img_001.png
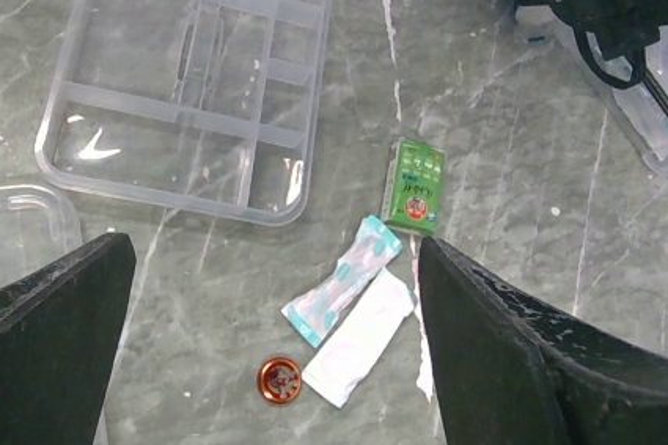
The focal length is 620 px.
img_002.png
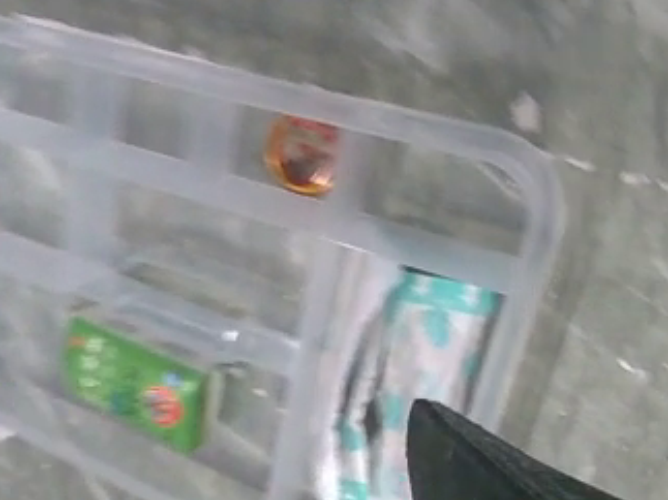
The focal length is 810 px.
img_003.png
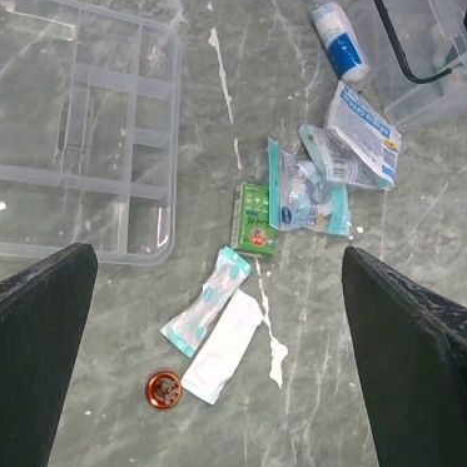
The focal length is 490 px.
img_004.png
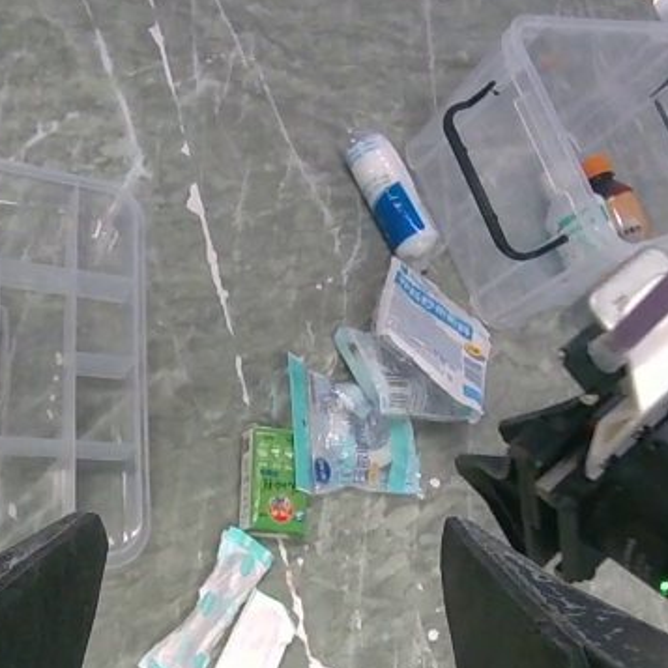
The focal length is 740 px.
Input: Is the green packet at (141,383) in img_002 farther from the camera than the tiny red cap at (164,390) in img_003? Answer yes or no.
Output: no
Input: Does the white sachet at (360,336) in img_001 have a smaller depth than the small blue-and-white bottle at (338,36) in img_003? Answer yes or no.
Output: yes
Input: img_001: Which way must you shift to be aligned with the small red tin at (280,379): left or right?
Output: left
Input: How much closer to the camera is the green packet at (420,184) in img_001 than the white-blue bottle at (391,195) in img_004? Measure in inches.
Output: 3.3
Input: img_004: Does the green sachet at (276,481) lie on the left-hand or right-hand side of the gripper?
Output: left
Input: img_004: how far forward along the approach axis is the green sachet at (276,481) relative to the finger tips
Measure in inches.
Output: 6.1
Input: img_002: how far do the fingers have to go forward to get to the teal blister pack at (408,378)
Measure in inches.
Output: 2.4
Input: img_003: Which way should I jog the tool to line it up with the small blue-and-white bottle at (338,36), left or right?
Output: right
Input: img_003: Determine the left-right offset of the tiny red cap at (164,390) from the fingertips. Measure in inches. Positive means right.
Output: -2.1
